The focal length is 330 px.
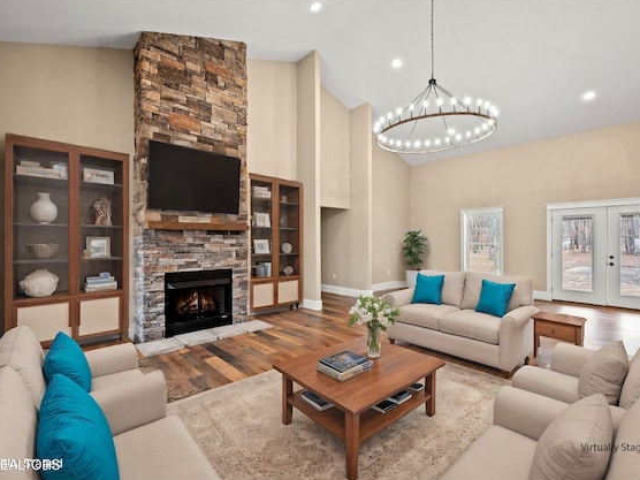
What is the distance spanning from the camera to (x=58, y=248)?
3921mm

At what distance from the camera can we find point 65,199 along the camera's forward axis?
13.4 ft

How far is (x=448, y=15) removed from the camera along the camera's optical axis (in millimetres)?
4691

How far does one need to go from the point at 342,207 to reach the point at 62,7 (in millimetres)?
5487

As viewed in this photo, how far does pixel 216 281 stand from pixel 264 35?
12.4ft

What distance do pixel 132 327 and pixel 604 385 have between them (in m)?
4.85

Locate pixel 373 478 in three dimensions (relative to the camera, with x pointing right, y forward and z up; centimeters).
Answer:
(31, 187, -137)

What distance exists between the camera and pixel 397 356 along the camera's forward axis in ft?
8.50

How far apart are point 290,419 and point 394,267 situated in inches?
272

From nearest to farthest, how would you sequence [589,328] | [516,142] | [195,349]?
[195,349], [589,328], [516,142]

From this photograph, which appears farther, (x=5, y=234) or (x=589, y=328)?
(x=589, y=328)

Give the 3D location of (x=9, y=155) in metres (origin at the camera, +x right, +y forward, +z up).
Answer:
(-3.27, 3.52, 0.89)

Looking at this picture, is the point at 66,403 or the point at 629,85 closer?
the point at 66,403

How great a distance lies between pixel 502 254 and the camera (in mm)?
7623

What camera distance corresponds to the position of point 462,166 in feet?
27.1

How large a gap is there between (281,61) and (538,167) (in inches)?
227

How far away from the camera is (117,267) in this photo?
4417 mm

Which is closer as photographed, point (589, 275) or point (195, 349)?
point (195, 349)

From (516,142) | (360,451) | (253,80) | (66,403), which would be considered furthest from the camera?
(516,142)

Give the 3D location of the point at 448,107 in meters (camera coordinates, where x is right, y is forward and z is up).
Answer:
(2.52, 6.40, 2.60)

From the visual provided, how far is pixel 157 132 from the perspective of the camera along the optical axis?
4322mm

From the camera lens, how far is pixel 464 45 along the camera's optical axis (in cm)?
509

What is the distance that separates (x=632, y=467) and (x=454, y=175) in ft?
27.3
